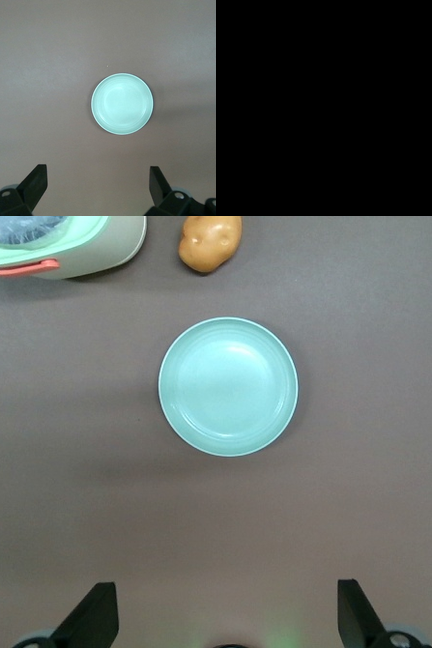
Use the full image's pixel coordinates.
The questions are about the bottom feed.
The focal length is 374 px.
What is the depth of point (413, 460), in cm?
58.4
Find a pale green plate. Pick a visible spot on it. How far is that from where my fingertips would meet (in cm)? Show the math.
Where the fingertips would meet: pixel (231, 576), depth ≈ 15.5 cm
Pale green plate: pixel (228, 386), depth ≈ 53.9 cm
Ahead = object depth − fingertip depth = 53.9 − 15.5 = 38.4 cm
Right of the fingertips ≈ -2.8 cm
Down from the fingertips ≈ -14.3 cm
Distance = √(ahead² + right² + down²) = √(38.4² + (-2.8)² + (-14.3)²) = 41.1 cm
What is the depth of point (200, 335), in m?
0.515
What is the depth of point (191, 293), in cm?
51.0
